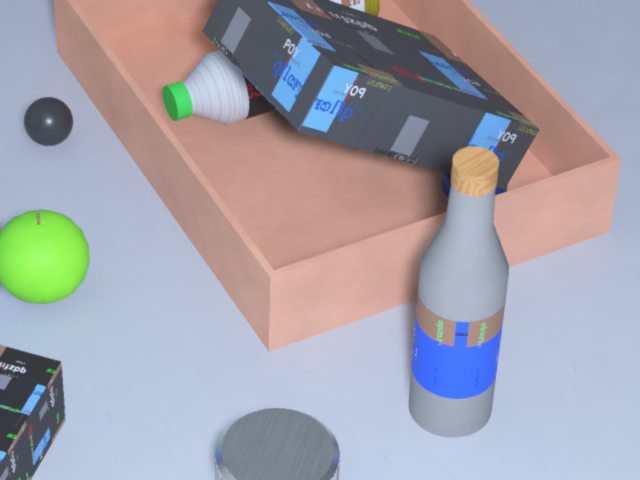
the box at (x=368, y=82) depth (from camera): 1.5 m
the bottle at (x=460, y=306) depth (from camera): 1.4 m
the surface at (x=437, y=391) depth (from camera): 1.5 m
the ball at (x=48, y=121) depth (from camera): 1.7 m
